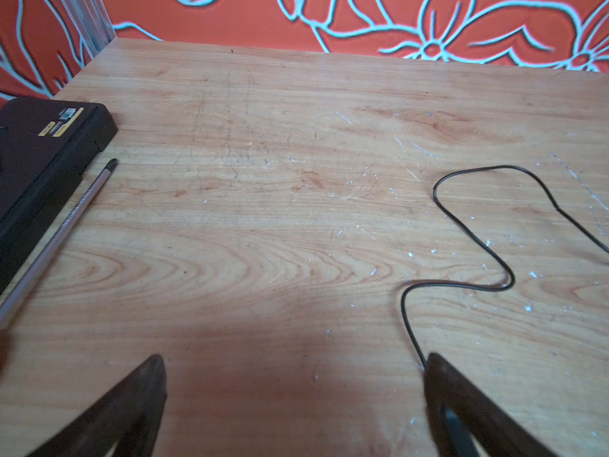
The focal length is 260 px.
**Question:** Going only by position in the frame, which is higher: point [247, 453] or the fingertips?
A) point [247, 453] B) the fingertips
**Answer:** B)

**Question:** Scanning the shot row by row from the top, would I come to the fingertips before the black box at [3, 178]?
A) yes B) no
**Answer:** B)

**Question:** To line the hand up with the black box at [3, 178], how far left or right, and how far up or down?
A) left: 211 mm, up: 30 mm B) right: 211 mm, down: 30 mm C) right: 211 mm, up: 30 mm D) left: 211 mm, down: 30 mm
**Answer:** A)

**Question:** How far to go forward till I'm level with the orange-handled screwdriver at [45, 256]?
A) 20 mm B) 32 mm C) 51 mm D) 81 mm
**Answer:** D)

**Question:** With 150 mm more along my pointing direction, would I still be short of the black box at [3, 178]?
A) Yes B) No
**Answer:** B)

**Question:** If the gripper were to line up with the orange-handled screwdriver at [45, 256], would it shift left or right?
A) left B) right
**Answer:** A)

